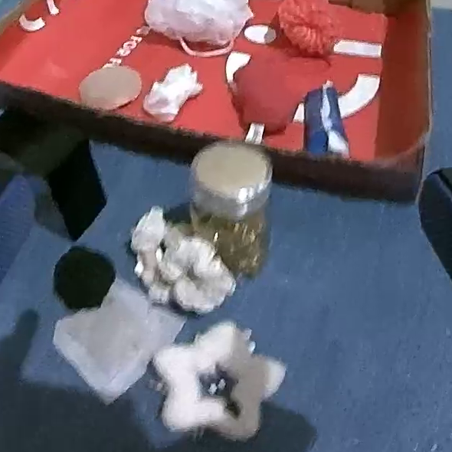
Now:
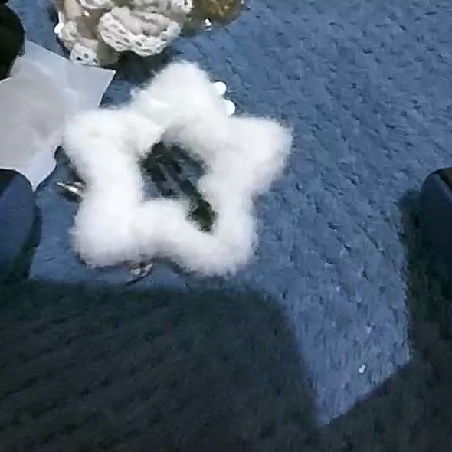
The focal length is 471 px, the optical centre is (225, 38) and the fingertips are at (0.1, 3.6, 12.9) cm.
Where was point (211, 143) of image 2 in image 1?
[239, 370]
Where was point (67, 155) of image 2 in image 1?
[156, 370]
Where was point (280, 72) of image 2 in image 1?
[283, 324]
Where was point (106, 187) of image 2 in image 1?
[180, 391]
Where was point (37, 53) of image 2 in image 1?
[124, 287]
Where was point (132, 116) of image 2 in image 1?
[195, 352]
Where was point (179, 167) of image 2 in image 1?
[220, 381]
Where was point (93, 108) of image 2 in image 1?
[171, 344]
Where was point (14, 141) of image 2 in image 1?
[115, 350]
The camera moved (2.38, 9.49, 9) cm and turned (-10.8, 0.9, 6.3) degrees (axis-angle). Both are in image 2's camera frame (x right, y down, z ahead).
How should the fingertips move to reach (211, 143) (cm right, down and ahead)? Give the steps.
Match in image 1: (239, 370)
Lens distortion: too large to triangulate
Estimated depth ≈ 12.3 cm
Right of the camera = (x − centre x) × depth / focal length = (211 − 225) × 12.3 / 471 = -0.4 cm
Down from the camera = (y − centre y) × depth / focal length = (143 − 38) × 12.3 / 471 = 2.7 cm
Offset = (right, down, depth) − fingertips = (-0.4, 2.7, 12.3) − (0.1, 3.6, 12.9) = (-0.5, -0.9, -0.6) cm
Would closing now pinch that exact spot? yes
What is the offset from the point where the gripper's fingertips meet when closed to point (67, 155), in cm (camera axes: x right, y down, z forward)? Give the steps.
Match in image 1: (156, 370)
Lens distortion: significant, but it mostly cancels in the depth
Corrected for the turn = (156, 370) rotated by (10.8, -0.9, -6.3) degrees = (185, 257)
Parallax in x = 185 − 67 = 118 px
Pixels from centre = 185 − 225 = -40 px
Depth = (focal length × move right − pixels from centre × move ahead) / parallax = (471 × 2.38 − (-40) × 9) / 118 = (1120.98 − (-360)) / 118 = 1480.98 / 118 = 12.6 cm
Right of the camera ≈ -4.5 cm
Down from the camera ≈ 3.3 cm
Offset = (right, down, depth) − fingertips = (-4.5, 3.3, 12.6) − (0.1, 3.6, 12.9) = (-4.6, -0.3, -0.3) cm
Would closing now pinch that exact spot? maybe
